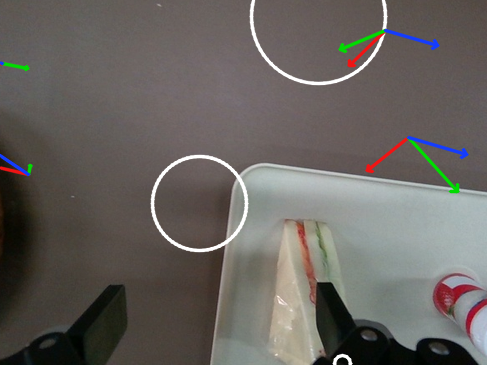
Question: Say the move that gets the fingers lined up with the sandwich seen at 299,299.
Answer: right 0.063 m, down 0.083 m

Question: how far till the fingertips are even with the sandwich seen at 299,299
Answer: 0.112 m

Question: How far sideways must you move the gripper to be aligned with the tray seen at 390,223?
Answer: right 0.170 m

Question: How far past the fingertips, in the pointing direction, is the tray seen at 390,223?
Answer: 0.175 m

